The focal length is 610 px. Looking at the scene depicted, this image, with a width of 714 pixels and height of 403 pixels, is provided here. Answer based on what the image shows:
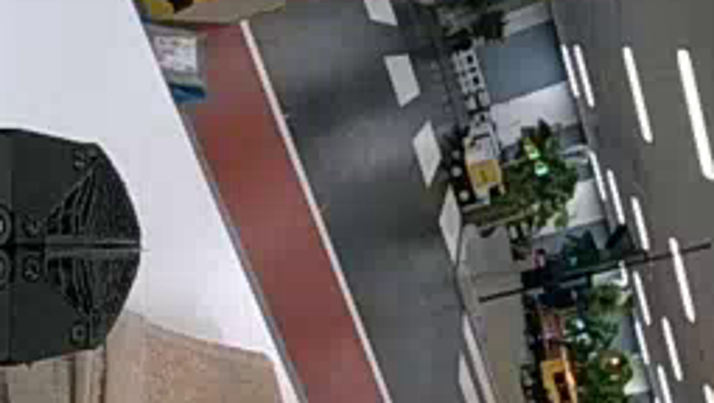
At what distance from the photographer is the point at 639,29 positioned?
24.002ft

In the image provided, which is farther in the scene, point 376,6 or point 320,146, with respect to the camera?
point 376,6

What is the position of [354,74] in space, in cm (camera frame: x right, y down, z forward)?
(-2.9, -102.9, 503.3)

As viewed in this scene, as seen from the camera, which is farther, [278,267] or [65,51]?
[278,267]

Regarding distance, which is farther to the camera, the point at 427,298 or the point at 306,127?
the point at 427,298

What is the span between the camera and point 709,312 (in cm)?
757.3

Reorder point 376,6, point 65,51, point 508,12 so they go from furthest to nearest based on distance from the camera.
point 508,12 → point 376,6 → point 65,51

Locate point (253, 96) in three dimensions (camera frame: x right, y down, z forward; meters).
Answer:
(-0.485, -0.484, 2.857)

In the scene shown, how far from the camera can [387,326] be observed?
3805mm

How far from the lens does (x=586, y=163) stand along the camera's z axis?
13.060 m

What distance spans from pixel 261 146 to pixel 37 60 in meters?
2.428

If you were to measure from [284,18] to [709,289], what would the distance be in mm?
6307

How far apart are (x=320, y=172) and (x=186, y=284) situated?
3053 millimetres

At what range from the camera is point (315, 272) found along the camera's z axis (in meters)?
2.911

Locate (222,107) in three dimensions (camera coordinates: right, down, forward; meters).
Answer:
(-0.555, -0.382, 2.514)

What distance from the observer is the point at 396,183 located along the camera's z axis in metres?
5.371

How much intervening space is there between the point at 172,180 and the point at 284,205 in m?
2.377

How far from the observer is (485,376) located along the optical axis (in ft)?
22.215

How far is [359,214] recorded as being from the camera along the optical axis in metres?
3.981

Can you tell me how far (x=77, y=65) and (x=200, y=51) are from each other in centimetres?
179.1

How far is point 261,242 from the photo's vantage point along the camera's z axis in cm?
246.1

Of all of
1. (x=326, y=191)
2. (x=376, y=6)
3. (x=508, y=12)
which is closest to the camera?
(x=326, y=191)

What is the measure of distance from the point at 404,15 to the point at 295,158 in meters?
7.026
